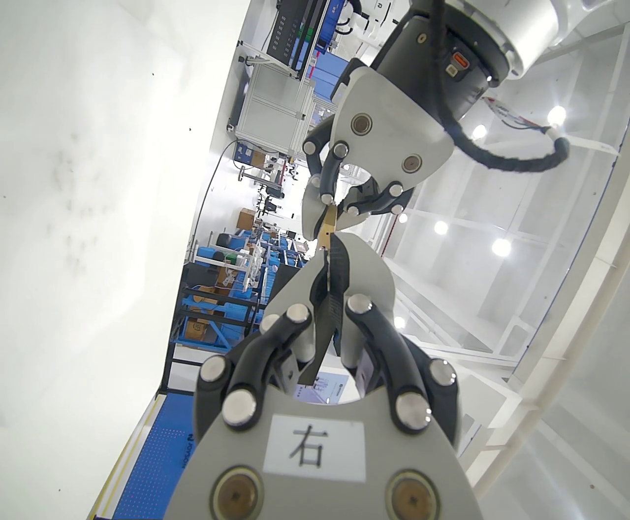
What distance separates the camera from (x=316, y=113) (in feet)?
10.075

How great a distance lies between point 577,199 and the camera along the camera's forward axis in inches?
116.75

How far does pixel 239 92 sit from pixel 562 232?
15.051 ft

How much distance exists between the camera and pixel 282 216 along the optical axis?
19.006ft

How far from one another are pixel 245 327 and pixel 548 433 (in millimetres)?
3971

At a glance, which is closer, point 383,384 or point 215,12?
point 383,384

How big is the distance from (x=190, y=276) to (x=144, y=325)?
207.0 cm

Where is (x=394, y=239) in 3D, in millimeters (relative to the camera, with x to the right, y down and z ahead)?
(1724, -264, 5523)

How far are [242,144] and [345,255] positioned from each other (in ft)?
12.058

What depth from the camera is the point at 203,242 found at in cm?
317.0

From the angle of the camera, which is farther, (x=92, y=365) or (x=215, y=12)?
(x=215, y=12)

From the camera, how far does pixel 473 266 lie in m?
4.019

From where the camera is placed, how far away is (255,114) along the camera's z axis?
8.995 feet

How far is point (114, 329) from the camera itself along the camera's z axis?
27.6 centimetres

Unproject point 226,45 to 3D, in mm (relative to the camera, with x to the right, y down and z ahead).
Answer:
(-145, -313, 337)

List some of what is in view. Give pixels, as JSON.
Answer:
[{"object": "thin key", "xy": [328, 226]}]

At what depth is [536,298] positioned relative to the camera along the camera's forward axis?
319.3cm

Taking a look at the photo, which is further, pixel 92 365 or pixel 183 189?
pixel 183 189
